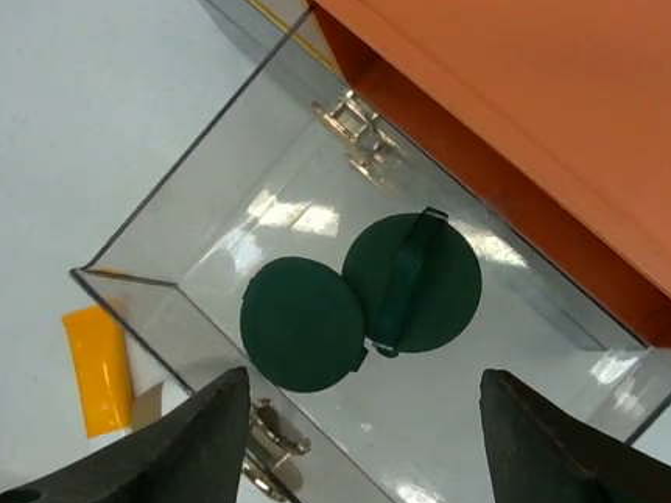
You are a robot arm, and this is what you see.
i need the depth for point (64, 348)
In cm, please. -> 44.4 centimeters.
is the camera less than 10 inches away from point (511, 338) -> No.
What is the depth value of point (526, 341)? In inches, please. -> 15.0 inches.
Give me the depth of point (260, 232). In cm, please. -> 42.7 centimeters.
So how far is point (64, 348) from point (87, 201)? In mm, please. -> 107 millimeters.
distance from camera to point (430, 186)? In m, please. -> 0.405 meters.
